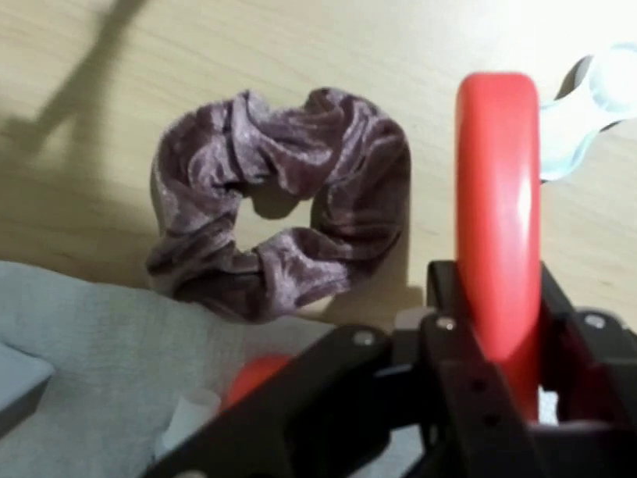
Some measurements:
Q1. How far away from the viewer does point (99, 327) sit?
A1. It's roughly 25.2 centimetres from the lens.

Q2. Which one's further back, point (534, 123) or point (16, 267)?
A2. Point (16, 267) is the farther one.

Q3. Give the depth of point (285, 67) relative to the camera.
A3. About 23.4 centimetres.

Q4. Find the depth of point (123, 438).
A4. 25.8 centimetres, roughly.

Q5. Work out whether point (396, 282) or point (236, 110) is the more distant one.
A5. Point (396, 282) is more distant.

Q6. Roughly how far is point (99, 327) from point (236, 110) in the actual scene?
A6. Looks like 11.3 centimetres.

